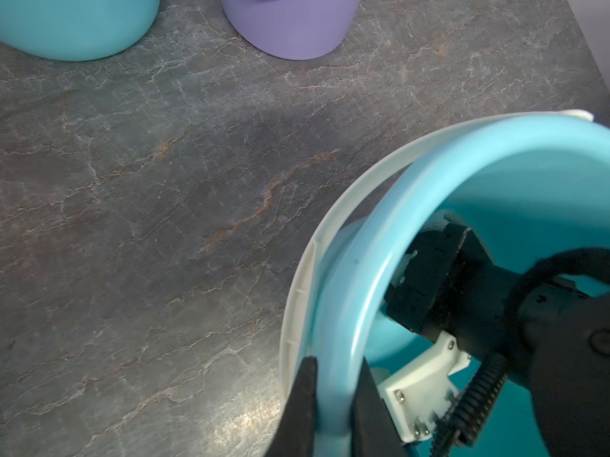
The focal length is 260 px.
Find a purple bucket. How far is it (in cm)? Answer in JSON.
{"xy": [296, 29], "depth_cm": 26.2}
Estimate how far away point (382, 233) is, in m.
0.078
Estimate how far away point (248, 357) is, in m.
0.245
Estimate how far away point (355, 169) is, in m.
0.304
